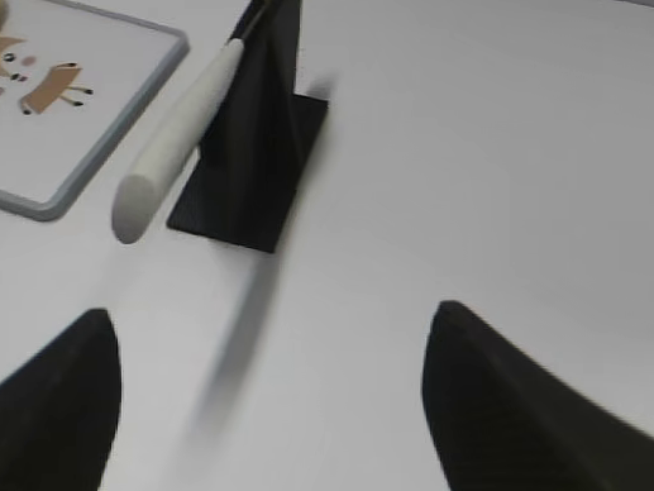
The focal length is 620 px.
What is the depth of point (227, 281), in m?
0.412
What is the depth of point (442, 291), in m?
0.414
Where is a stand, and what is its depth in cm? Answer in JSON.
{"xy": [256, 137], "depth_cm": 41.5}
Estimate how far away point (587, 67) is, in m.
0.559
